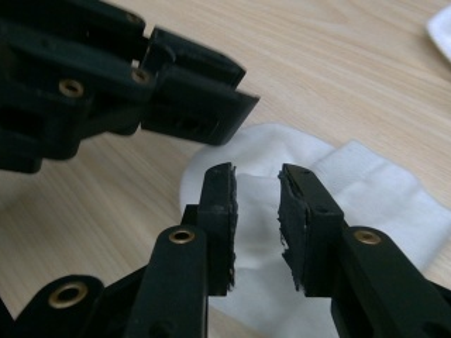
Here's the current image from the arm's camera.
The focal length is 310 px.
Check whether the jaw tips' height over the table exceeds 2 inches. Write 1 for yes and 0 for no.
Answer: 0.
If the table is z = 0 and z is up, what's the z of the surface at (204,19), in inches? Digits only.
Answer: 0.0
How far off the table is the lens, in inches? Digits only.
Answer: 5.4
